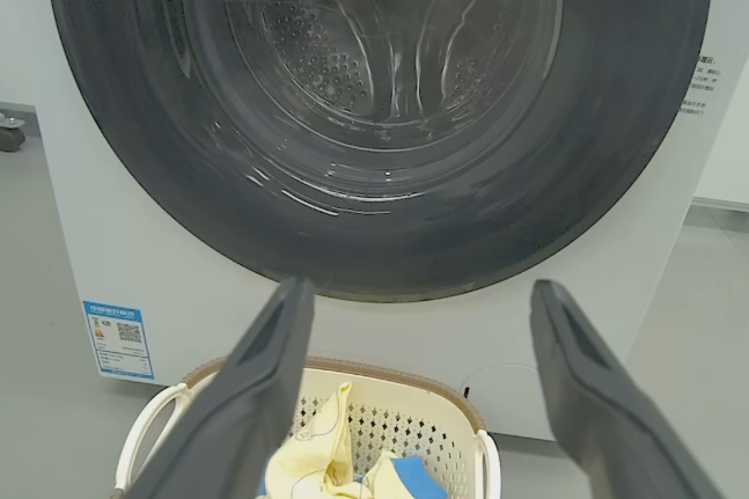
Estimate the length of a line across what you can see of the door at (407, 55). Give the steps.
Real span ~ 47.4 cm
Edges: (67, 55), (696, 55)
Apparent span = 696 - 67 = 629 px
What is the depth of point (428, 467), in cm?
58.8
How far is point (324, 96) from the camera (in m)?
0.52
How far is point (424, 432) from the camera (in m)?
0.58
